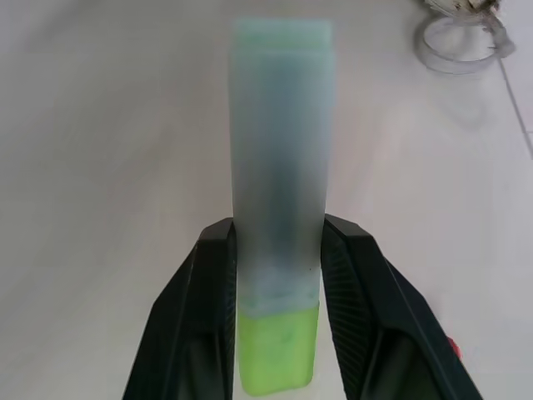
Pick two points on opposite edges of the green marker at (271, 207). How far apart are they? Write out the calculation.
Real size ≈ 2.4 cm
Opposite edges: (233, 206), (324, 209)
Size in the image = √((324 - 233)² + (209 - 206)²) = 91 px
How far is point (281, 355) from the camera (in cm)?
10.2
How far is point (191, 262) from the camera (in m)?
0.07
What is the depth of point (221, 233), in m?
0.08
